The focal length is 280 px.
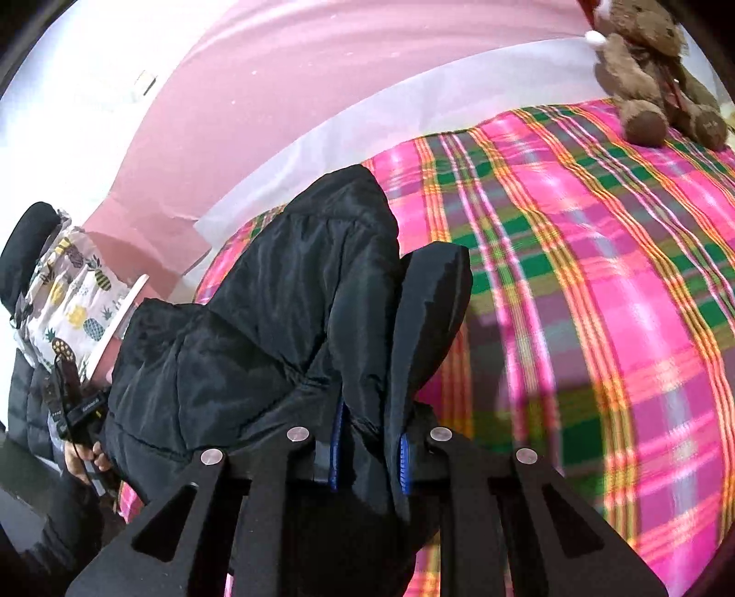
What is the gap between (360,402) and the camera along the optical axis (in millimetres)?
89

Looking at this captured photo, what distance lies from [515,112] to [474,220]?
396mm

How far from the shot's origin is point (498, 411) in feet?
0.670

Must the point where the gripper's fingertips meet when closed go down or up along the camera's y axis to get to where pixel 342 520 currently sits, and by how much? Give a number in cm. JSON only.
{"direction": "down", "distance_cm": 3.0}

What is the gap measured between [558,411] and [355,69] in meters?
0.725

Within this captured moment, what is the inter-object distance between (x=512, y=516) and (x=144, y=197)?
1.325m

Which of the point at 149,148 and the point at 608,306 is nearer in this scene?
the point at 608,306

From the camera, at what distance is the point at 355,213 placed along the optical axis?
141 mm

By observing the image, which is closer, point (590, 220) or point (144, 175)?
point (590, 220)

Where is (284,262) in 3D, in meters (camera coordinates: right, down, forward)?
(-0.042, -0.024, 0.142)

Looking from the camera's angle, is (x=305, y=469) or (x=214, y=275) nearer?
(x=305, y=469)

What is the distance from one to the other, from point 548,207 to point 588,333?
0.199 meters

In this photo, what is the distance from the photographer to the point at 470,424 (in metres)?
0.211

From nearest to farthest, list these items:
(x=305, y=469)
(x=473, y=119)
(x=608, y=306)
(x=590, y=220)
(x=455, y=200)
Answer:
1. (x=305, y=469)
2. (x=608, y=306)
3. (x=590, y=220)
4. (x=455, y=200)
5. (x=473, y=119)

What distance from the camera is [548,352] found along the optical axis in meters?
0.206

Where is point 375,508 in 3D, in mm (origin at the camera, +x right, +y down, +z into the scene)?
(3, 61, 71)

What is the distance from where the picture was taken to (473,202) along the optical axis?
15.22 inches

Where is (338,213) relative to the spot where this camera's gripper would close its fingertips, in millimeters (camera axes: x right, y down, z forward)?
(-15, -87, 15)

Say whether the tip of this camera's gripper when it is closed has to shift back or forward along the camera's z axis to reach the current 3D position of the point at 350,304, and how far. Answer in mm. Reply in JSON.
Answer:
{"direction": "back", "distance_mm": 19}

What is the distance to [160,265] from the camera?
1097 millimetres

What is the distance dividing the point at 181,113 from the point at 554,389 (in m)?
1.043

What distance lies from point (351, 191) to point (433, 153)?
49.7 cm

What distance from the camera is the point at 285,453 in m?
0.068

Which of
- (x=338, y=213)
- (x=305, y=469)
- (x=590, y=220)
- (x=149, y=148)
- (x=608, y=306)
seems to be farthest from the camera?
(x=149, y=148)

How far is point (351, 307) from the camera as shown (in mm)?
109

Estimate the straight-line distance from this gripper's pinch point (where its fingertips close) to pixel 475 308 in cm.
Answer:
19.3

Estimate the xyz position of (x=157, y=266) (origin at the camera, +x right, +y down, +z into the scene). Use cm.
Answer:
(-100.2, -20.7, 108.7)
